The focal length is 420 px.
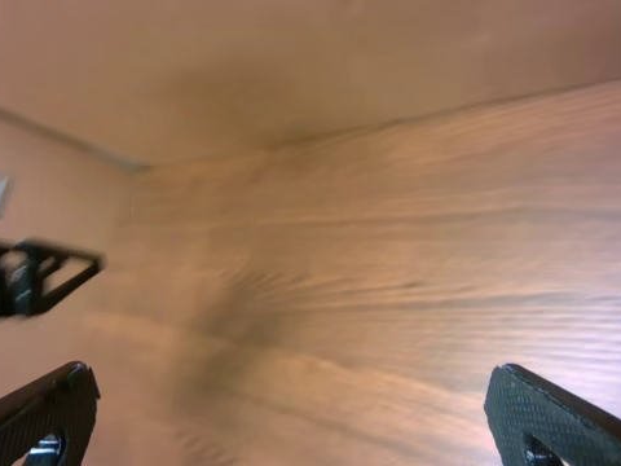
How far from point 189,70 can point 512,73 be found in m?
0.432

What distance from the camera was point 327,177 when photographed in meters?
0.707

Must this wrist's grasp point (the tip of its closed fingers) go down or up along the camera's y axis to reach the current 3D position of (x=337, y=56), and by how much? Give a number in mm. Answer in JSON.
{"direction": "up", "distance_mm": 258}

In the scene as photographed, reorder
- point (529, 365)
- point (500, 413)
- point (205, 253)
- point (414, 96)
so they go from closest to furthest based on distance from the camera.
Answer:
point (500, 413), point (529, 365), point (414, 96), point (205, 253)

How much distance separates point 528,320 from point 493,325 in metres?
0.036

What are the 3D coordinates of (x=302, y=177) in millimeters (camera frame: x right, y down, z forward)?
(-16, -97, 742)

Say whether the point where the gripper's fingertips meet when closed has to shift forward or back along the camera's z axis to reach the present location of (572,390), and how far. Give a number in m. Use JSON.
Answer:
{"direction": "forward", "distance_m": 0.327}

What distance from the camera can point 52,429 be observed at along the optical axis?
0.252 ft

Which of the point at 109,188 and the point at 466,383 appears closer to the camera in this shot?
the point at 466,383

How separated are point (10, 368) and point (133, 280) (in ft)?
1.112

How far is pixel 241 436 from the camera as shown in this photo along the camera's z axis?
62.3 centimetres

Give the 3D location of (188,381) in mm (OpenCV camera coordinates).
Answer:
(-215, 260, 726)

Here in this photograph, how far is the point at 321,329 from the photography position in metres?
0.609

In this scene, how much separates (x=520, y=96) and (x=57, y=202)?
3.205 ft

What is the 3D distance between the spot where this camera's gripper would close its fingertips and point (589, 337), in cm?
44.4

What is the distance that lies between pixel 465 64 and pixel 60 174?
91.1cm

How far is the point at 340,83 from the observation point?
1.919ft

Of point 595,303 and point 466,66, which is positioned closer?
point 595,303

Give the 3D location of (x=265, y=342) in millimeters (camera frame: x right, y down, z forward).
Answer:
(-71, 172, 659)

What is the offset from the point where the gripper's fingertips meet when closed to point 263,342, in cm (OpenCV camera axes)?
(-7.1, 13.9, 56.8)

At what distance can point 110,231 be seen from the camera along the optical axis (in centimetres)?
107.3

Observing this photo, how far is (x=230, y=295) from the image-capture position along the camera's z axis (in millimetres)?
742

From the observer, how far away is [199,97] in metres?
0.672

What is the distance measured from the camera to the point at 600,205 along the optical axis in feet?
1.526

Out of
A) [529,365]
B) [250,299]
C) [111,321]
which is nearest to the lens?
[529,365]

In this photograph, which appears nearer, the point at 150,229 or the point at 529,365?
the point at 529,365

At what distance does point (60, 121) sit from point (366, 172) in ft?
2.130
